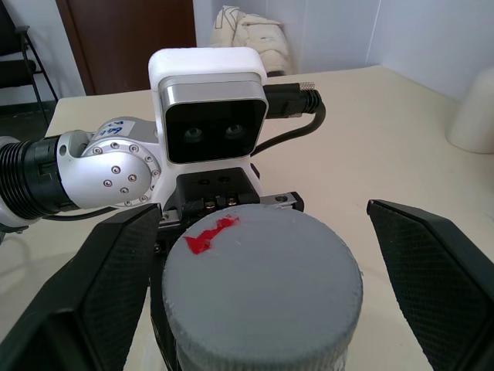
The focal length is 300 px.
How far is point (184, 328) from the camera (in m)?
0.063
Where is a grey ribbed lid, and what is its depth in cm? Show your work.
Pixel: (268, 299)
Opposite edges: (164, 287), (361, 287)
Apparent size = 361 - 164 = 197 px
Physical size ≈ 4.6 cm
Distance from the camera = focal length · physical size / apparent size = 300 · 4.6 / 197 = 7.0 cm
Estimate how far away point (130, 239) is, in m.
0.076
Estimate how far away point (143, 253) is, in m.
0.083
